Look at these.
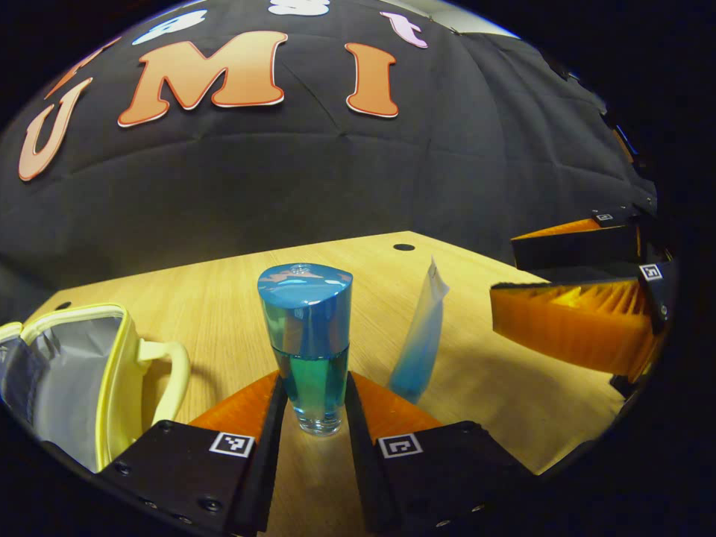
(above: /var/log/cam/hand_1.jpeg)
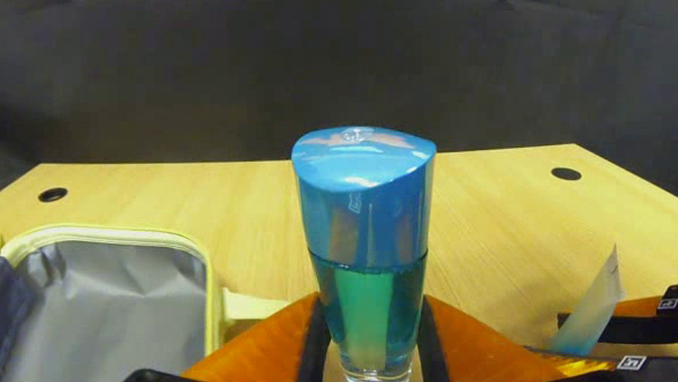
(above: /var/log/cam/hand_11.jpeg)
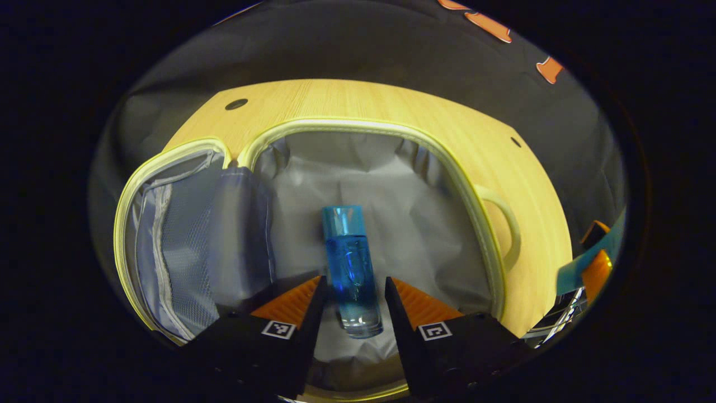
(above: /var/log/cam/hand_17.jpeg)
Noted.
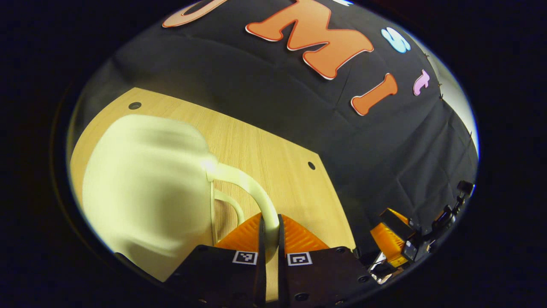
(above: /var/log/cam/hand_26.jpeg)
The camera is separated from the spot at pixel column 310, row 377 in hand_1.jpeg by 9.9 cm.
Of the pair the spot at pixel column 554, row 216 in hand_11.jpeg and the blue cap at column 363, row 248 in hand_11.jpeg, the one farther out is the spot at pixel column 554, row 216 in hand_11.jpeg.
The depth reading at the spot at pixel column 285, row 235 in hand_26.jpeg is 9.9 cm.
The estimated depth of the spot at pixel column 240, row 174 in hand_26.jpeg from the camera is 12.8 cm.
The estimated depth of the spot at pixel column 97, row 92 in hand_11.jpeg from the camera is 53.3 cm.
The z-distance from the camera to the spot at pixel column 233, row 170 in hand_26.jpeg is 12.8 cm.
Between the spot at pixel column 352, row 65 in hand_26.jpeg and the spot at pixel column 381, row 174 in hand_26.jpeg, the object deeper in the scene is the spot at pixel column 381, row 174 in hand_26.jpeg.
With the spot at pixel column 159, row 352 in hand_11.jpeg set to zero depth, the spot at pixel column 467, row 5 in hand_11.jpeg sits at 25.0 cm.
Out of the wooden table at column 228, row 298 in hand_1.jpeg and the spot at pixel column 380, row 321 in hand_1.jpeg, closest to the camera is the spot at pixel column 380, row 321 in hand_1.jpeg.
